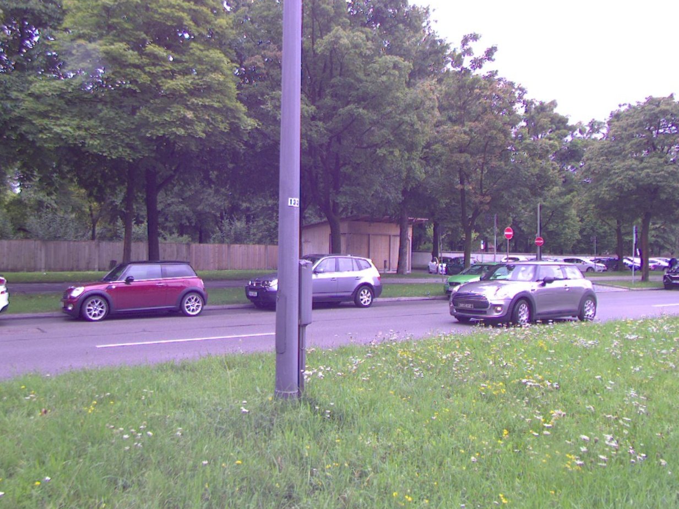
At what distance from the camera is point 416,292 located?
21.6 metres

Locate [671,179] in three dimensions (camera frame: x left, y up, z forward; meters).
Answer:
(-18.21, 4.00, 32.36)

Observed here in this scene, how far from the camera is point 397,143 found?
1896 cm

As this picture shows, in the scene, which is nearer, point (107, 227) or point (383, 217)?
point (383, 217)

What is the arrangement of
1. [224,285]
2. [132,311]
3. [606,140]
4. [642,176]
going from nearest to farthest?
[132,311] → [224,285] → [642,176] → [606,140]

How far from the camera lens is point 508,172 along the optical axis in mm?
24042

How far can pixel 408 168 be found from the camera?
21687 mm

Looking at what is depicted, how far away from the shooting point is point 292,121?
13.6ft

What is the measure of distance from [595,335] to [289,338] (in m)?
4.66

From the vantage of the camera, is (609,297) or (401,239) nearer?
(609,297)

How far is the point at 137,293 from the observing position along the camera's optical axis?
42.5 feet

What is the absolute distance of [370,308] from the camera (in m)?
15.3

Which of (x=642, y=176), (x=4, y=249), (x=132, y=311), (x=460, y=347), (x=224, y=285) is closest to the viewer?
(x=460, y=347)

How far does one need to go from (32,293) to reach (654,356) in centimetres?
1540

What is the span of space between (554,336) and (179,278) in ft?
30.0

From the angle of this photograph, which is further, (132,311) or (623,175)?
(623,175)

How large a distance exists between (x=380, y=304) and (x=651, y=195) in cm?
2790

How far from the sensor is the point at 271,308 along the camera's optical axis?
13.4 feet

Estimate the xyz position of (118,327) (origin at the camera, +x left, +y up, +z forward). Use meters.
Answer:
(4.45, -1.41, 10.49)

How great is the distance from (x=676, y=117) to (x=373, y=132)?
23.5 meters

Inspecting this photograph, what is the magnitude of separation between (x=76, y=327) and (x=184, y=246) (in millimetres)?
26384

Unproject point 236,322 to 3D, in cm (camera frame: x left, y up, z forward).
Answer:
(224, -142, 1152)

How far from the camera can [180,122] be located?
14.0 meters
